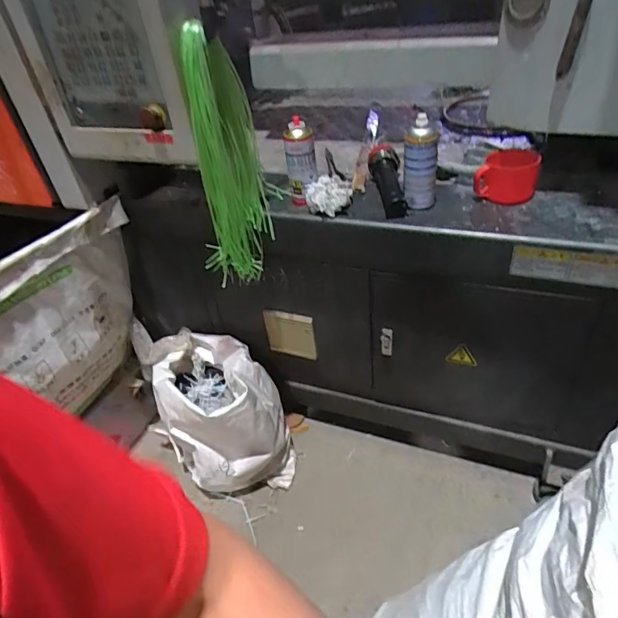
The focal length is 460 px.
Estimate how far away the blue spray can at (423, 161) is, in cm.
89.2
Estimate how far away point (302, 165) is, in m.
0.94
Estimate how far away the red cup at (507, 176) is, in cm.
93.1
